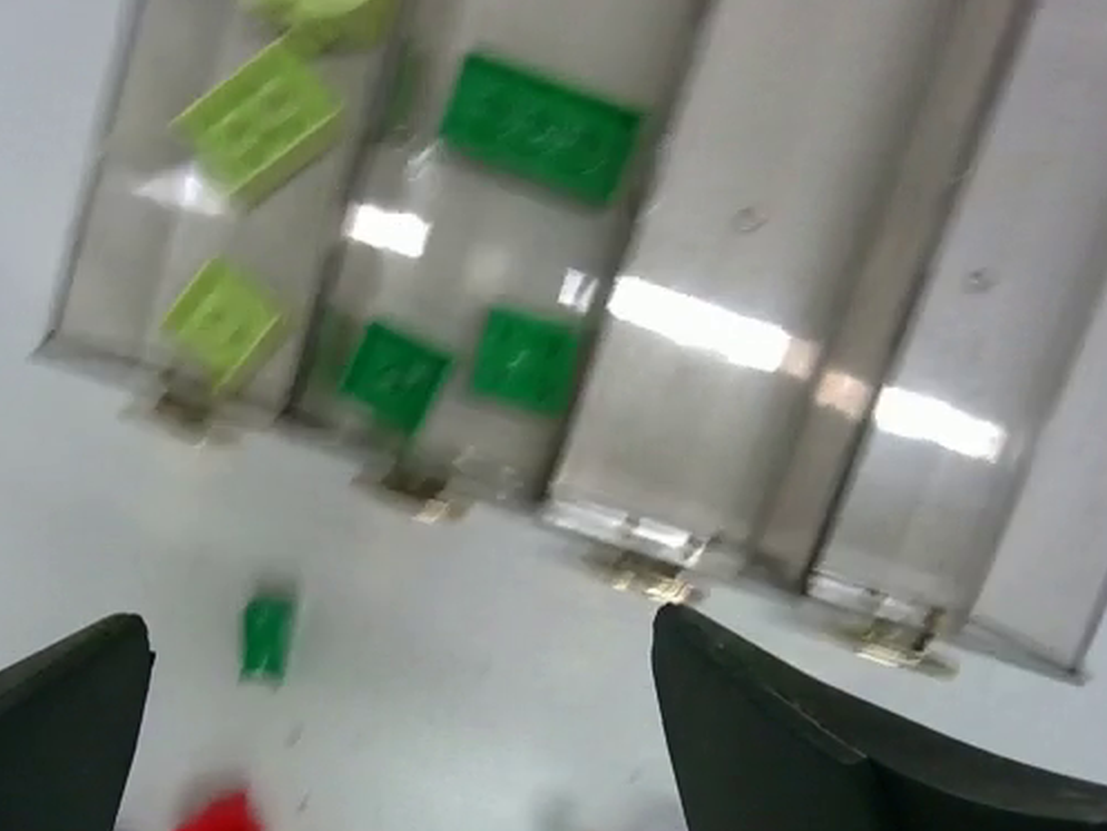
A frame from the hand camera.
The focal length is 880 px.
[request] Can the hand, opened 2 cm, get around the square yellow-green brick at (226, 319)? Yes or no?
[reply] No.
[request] width of the square green brick at (397, 373)?
[reply] Width-wise, the square green brick at (397, 373) comes in at 3.0 cm.
